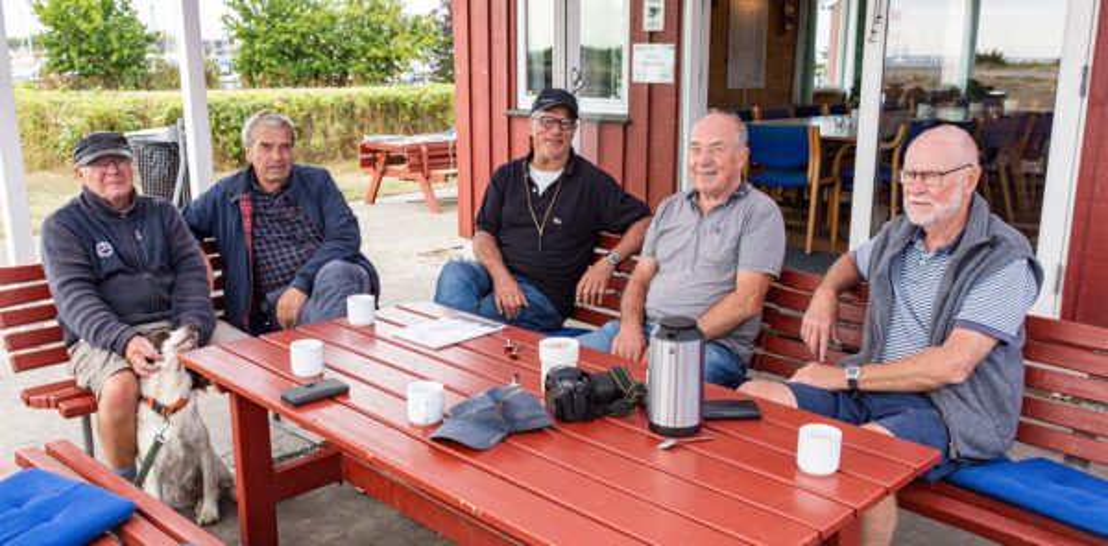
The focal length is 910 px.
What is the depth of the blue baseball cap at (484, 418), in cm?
187.5
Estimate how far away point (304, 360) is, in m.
2.223
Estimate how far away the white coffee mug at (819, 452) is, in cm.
163.8
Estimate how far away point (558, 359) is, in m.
2.214
